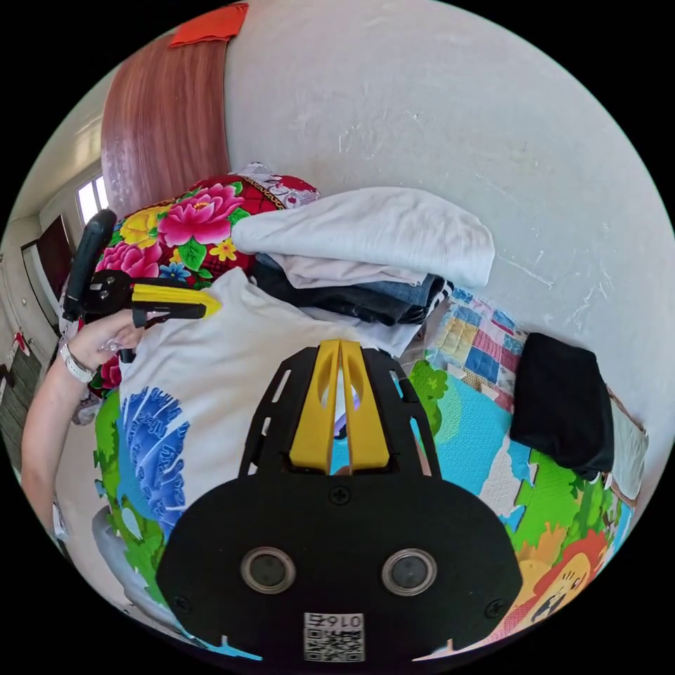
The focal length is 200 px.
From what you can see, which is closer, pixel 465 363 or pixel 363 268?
pixel 363 268

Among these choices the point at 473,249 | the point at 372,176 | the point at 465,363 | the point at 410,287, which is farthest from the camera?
the point at 372,176

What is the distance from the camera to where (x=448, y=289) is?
1.447 ft

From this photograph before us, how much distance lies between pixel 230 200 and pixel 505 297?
2.754ft

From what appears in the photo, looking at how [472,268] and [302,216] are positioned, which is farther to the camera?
[302,216]

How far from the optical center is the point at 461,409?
289 millimetres

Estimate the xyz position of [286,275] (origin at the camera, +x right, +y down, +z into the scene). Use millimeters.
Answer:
(-84, -108, 299)

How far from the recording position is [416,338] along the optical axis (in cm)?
33.6

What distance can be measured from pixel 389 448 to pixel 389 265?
8.42 inches

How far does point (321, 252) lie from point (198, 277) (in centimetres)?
34.3

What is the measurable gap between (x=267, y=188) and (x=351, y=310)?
53.2cm

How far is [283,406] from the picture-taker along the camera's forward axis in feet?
0.247

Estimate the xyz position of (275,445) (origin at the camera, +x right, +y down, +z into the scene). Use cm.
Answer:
(-2.2, 3.6, 6.1)

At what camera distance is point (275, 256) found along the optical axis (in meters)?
0.324

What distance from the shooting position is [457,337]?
412 millimetres

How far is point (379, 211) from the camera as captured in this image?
25.2 cm

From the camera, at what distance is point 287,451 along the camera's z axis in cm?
6.0

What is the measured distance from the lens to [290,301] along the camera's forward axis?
0.330 meters

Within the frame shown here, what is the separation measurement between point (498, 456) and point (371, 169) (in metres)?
0.767

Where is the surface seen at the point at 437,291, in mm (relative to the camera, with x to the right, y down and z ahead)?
(201, -105, 363)

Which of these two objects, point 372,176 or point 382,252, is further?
point 372,176

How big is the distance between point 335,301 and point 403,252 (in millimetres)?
127

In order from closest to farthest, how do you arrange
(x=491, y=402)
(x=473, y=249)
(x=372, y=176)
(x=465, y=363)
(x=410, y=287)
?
1. (x=473, y=249)
2. (x=410, y=287)
3. (x=491, y=402)
4. (x=465, y=363)
5. (x=372, y=176)
